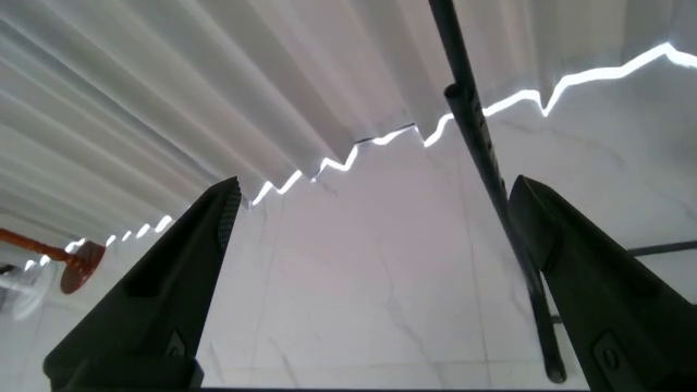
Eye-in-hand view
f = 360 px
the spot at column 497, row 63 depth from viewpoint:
1.15 m
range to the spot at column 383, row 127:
1.42 m
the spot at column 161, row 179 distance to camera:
1.62 m
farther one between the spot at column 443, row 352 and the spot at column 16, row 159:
The spot at column 16, row 159
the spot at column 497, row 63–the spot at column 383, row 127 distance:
0.47 m
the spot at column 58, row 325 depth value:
1.95 m
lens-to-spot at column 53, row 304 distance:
2.08 m
